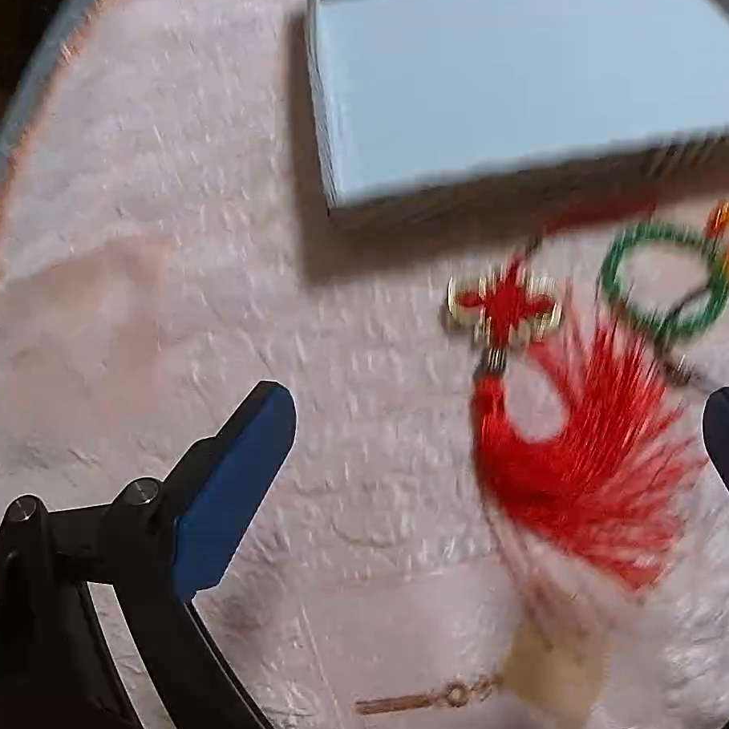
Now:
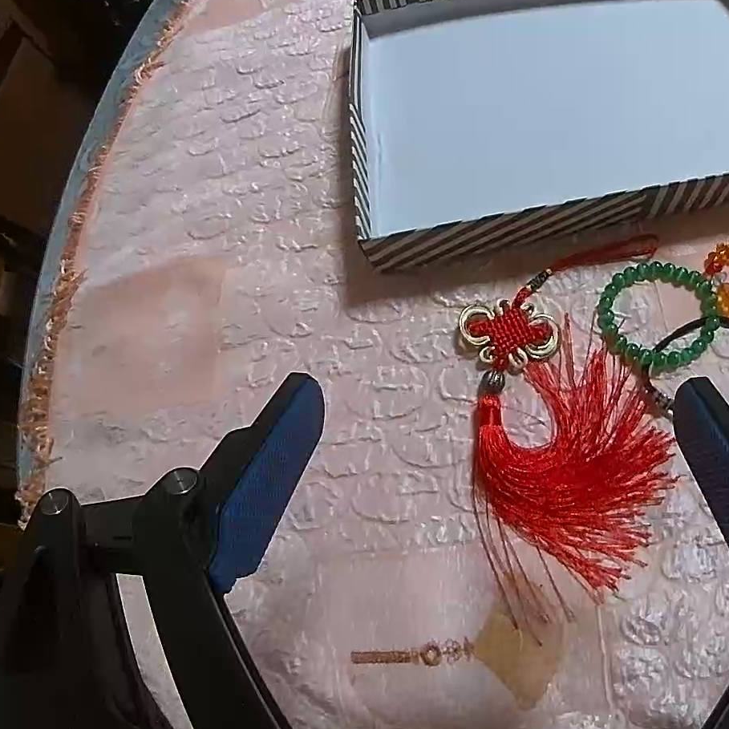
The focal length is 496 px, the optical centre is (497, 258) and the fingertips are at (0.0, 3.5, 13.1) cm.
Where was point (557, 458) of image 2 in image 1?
[573, 447]
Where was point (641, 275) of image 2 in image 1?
[643, 238]
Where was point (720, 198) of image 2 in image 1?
[716, 159]
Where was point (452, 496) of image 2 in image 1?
[456, 503]
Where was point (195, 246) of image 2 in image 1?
[128, 228]
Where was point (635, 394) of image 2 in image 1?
[653, 370]
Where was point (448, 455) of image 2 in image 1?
[446, 454]
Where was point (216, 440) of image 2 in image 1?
[171, 453]
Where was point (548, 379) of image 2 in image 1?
[554, 358]
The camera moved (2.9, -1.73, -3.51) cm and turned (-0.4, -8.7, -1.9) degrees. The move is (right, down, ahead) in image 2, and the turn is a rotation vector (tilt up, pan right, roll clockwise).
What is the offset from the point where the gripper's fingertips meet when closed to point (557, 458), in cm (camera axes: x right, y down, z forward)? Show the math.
Same point in image 1: (573, 447)
Lens distortion: small
Corrected for the turn = (573, 447) rotated by (0.4, 8.7, 1.9) degrees = (646, 453)
Parallax in x = 646 - 557 = 89 px
Pixels from centre = 646 - 497 = 149 px
Depth = (focal length · move right - pixels from centre · move ahead) / parallax = (496 · 2.9 - 149 · (-3.51)) / 89 = (1438.4 - (-522.99)) / 89 = 1961.39 / 89 = 22.0 cm
Right of the camera ≈ 2.9 cm
Down from the camera ≈ 9.4 cm
From the fingertips = (right, down, depth) - fingertips = (2.9, 9.4, 22.0) - (0.0, 3.5, 13.1) = (2.9, 5.9, 8.9) cm
Between the fingers? no
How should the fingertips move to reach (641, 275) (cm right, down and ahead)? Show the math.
Same point in image 1: (643, 238)
Lens distortion: small
Corrected for the turn = (643, 238) rotated by (0.4, 8.7, 1.9) degrees = (730, 240)
Parallax in x = 730 - 641 = 89 px
Pixels from centre = 730 - 497 = 233 px
Depth = (focal length · move right - pixels from centre · move ahead) / parallax = (496 · 2.9 - 233 · (-3.51)) / 89 = (1438.4 - (-817.83)) / 89 = 2256.23 / 89 = 25.4 cm
Right of the camera ≈ 7.7 cm
Down from the camera ≈ 0.9 cm
From the fingertips = (right, down, depth) - fingertips = (7.7, 0.9, 25.4) - (0.0, 3.5, 13.1) = (7.7, -2.6, 12.3) cm
Between the fingers? no
